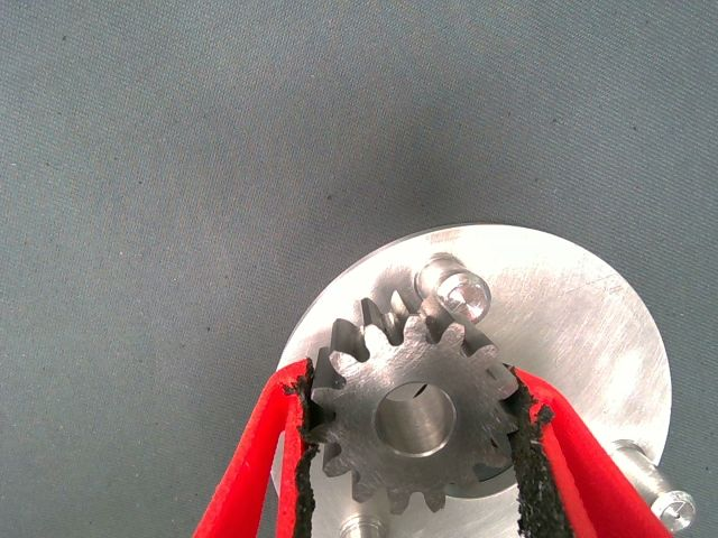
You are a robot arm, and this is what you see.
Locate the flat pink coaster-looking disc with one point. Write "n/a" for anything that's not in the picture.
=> n/a
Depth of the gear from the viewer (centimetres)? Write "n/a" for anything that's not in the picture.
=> About 9.0 centimetres.
